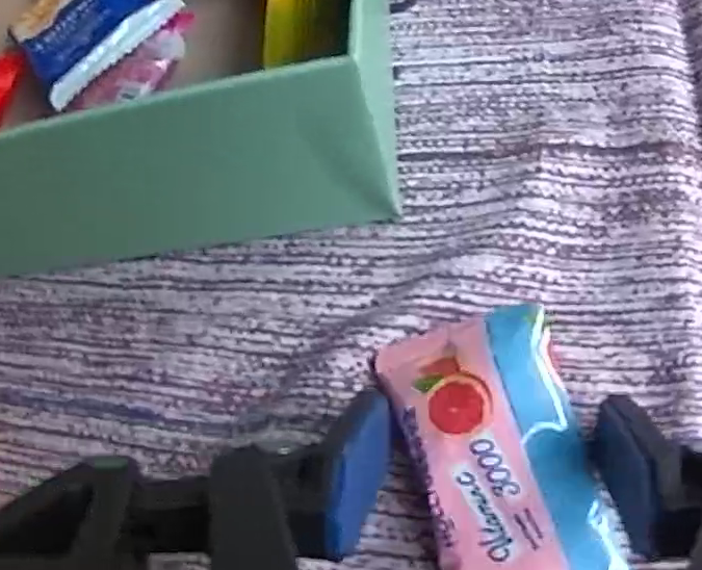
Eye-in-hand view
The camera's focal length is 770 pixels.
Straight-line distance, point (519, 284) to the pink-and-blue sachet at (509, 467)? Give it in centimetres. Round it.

Roughly 5 cm.

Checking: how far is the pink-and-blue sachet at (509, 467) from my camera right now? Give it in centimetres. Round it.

Roughly 15 cm.

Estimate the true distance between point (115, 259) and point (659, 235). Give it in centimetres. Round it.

Roughly 16 cm.

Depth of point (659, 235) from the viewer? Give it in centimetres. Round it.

Roughly 19 cm.

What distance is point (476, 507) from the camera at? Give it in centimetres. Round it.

Roughly 15 cm.

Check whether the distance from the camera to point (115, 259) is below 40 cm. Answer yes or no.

Yes.

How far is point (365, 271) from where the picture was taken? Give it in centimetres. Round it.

Roughly 20 cm.

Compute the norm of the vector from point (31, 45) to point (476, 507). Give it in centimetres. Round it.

Roughly 22 cm.

